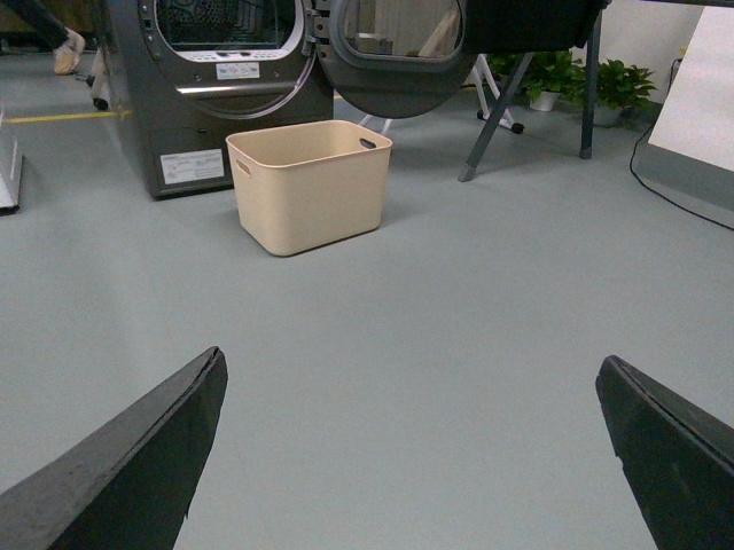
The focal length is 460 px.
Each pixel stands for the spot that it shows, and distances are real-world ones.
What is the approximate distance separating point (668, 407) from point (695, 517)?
18mm

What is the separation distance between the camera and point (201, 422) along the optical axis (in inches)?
3.46

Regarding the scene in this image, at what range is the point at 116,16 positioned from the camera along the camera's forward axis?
1.110 metres

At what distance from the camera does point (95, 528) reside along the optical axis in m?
0.060

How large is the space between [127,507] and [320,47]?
4.936ft

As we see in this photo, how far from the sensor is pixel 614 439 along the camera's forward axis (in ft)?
0.318

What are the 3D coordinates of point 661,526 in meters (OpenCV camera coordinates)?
(0.052, 0.044, 0.081)

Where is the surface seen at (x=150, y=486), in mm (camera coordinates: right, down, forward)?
(-34, 33, 73)

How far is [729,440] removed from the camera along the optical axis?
0.073m

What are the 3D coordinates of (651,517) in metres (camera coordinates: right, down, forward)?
(0.054, 0.044, 0.085)

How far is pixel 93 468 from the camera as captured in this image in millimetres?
64

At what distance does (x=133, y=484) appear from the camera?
0.223 ft

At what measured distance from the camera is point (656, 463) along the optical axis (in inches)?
3.25

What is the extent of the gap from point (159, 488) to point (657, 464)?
8.7 centimetres

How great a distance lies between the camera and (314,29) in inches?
53.84
